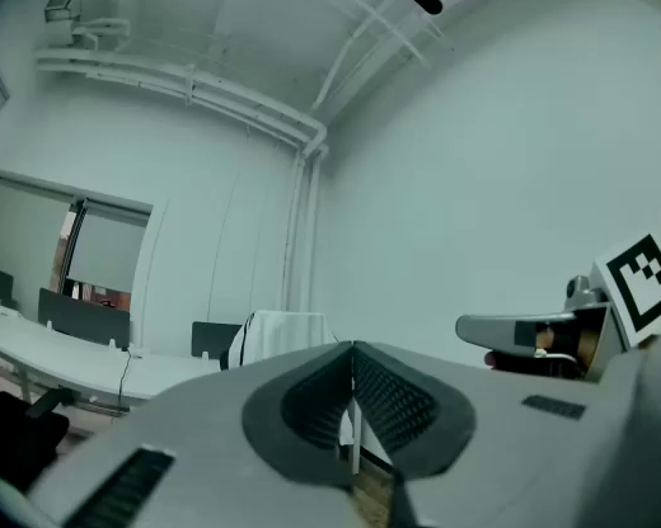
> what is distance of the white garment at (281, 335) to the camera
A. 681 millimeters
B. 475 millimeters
A
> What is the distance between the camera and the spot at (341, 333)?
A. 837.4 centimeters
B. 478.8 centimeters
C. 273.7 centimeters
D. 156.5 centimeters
D
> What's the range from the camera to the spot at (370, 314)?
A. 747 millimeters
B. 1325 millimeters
B
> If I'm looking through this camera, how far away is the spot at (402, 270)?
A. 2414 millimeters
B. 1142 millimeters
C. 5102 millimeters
B
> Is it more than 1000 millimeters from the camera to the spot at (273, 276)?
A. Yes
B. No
A
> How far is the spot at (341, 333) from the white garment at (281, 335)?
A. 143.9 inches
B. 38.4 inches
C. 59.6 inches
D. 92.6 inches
B
